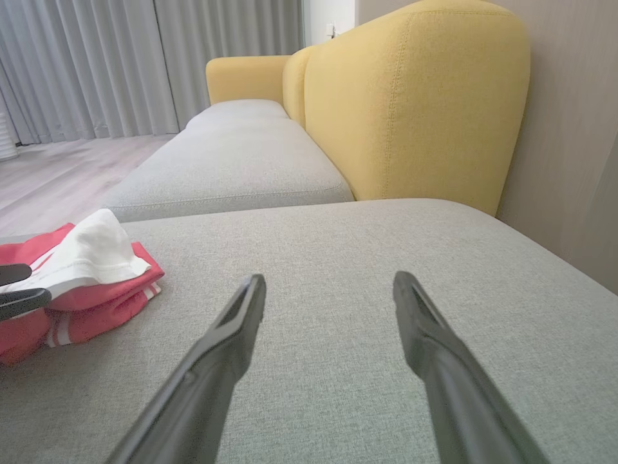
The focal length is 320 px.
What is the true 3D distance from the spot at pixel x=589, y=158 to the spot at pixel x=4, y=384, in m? 0.798 m.
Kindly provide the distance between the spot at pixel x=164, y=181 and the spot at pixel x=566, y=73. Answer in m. 0.821 m.
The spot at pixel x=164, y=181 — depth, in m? 0.729 m.
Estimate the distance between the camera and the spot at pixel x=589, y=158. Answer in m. 0.523 m.
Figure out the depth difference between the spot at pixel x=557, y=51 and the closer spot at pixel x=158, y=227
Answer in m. 0.123 m.
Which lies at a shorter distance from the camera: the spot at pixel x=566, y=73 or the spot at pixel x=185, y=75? The spot at pixel x=566, y=73.
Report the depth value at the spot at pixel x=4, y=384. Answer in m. 0.214 m.
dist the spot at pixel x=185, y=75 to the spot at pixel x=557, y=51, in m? 3.625 m.
